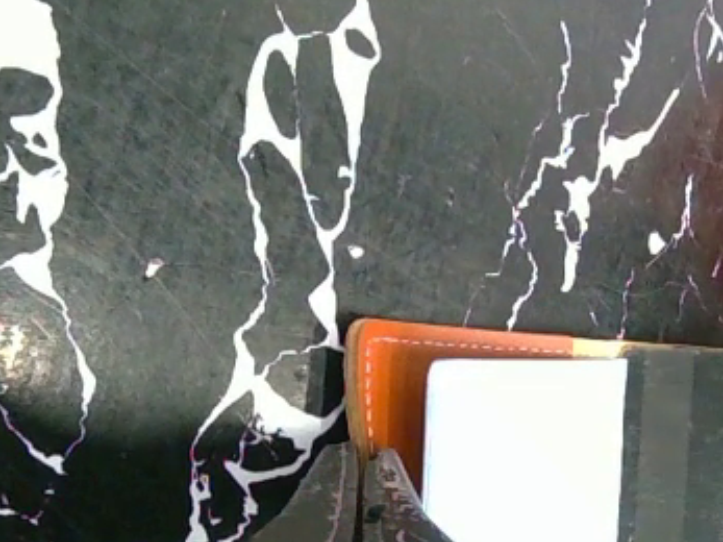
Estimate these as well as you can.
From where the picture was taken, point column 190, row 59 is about 13.4 cm away.
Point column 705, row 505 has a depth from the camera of 18.7 cm.
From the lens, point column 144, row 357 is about 12.9 cm away.
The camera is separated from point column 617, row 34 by 19.6 cm.
